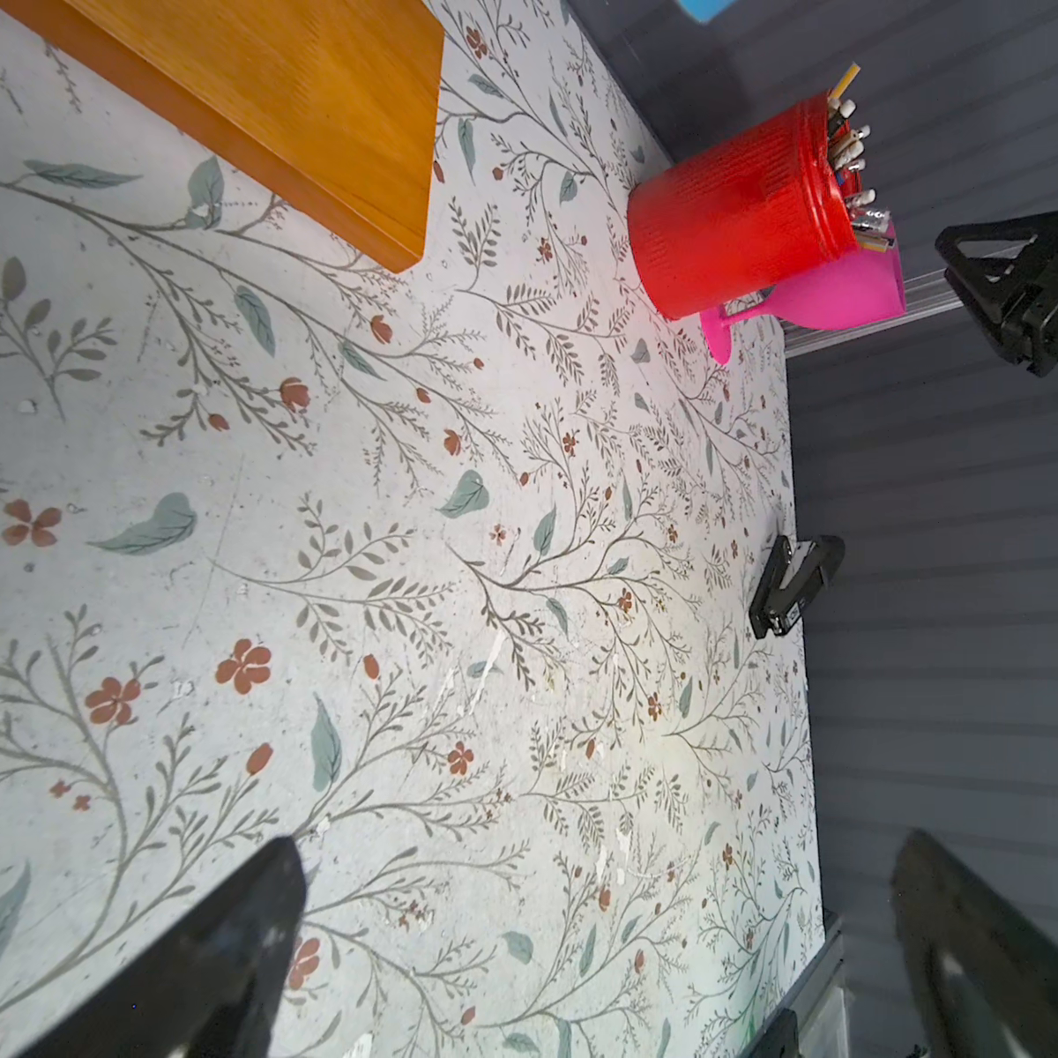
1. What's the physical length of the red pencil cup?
14.7 centimetres.
